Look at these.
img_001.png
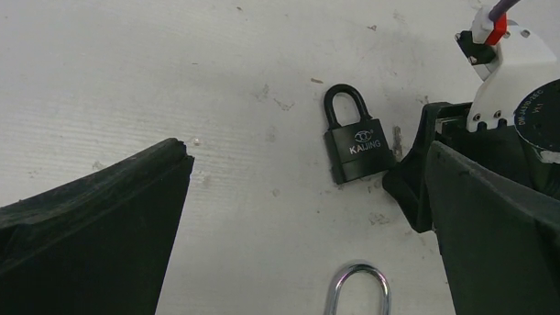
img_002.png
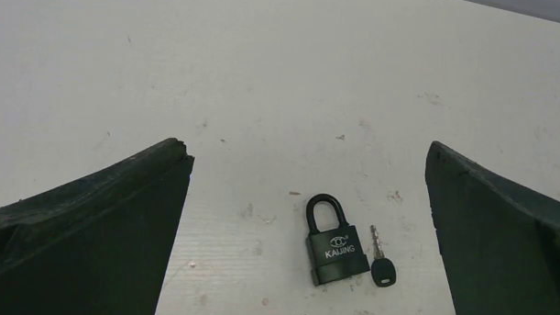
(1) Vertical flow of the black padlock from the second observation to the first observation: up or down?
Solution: up
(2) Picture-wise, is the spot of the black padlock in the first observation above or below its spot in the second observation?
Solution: above
